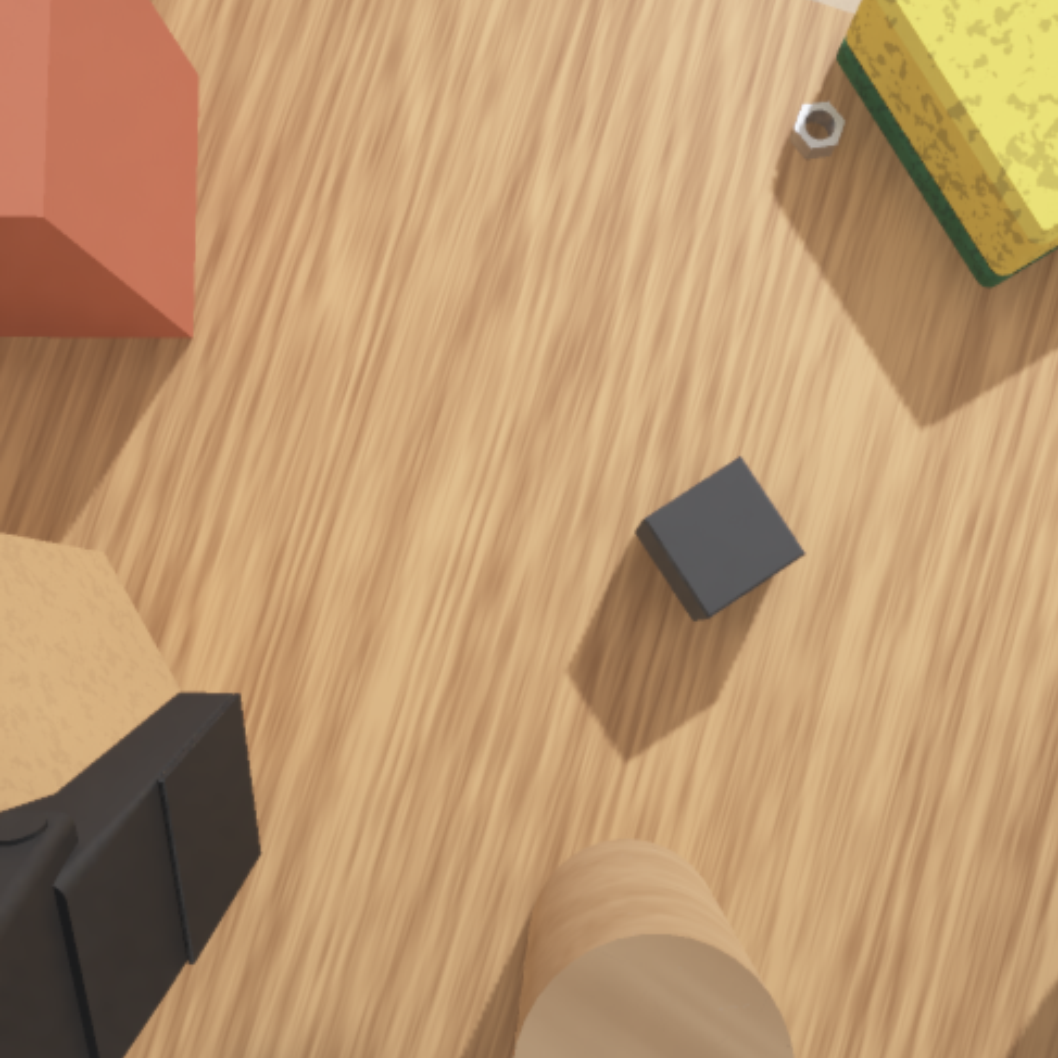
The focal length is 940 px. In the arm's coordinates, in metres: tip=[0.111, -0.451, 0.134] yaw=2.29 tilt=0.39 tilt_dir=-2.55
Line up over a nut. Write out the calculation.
Nut: at (826, 120)
Spot straight below the gripper: (642, 721)
Gap right in the picture ≈ 0.039 m
Gap up in the picture ≈ 0.128 m
Picture right, in the arm's axes = (cos(yaw), sin(yaw)) = (cos(2.29), sin(2.29)) = (-0.659, 0.752)
Picture up, in the arm's axes = (-sin(yaw), cos(yaw)) = (-0.752, -0.659)
Move = gap right · picture right + gap up · picture up = 0.039 · (-0.659, 0.752) + 0.128 · (-0.752, -0.659) = (-0.122, -0.055) m
New position = tip + move = (0.111, -0.451) + (-0.122, -0.055) = (-0.011, -0.506) m
Length of the move = √((-0.122)² + (-0.055)²) = 0.134 m
Lined up before the move (within 0.02 m)? 0.134 ≥ 0.02, so no
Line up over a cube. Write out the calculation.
Cube: at (718, 539)
Spot straight below the gripper: (642, 721)
Gap right in the picture ≈ 0.013 m
Gap up in the picture ≈ 0.036 m
Picture right, in the arm's axes = (cos(yaw), sin(yaw)) = (cos(2.29), sin(2.29)) = (-0.659, 0.752)
Picture up, in the arm's axes = (-sin(yaw), cos(yaw)) = (-0.752, -0.659)
Move = gap right · picture right + gap up · picture up = 0.013 · (-0.659, 0.752) + 0.036 · (-0.752, -0.659) = (-0.036, -0.014) m
New position = tip + move = (0.111, -0.451) + (-0.036, -0.014) = (0.075, -0.465) m
Length of the move = √((-0.036)² + (-0.014)²) = 0.039 m
Lined up before the move (within 0.02 m)? 0.039 ≥ 0.02, so no
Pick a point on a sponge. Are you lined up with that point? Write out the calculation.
Sponge: at (1037, 94)
Spot straight below the gripper: (642, 721)
Gap right in the picture ≈ 0.074 m
Gap up in the picture ≈ 0.121 m
Picture right, in the arm's axes = (cos(yaw), sin(yaw)) = (cos(2.29), sin(2.29)) = (-0.659, 0.752)
Picture up, in the arm's axes = (-sin(yaw), cos(yaw)) = (-0.752, -0.659)
Move = gap right · picture right + gap up · picture up = 0.074 · (-0.659, 0.752) + 0.121 · (-0.752, -0.659) = (-0.140, -0.024) m
New position = tip + move = (0.111, -0.451) + (-0.140, -0.024) = (-0.029, -0.475) m
Length of the move = √((-0.140)² + (-0.024)²) = 0.142 m
Lined up (within 0.02 m)? 0.142 ≥ 0.02, so no
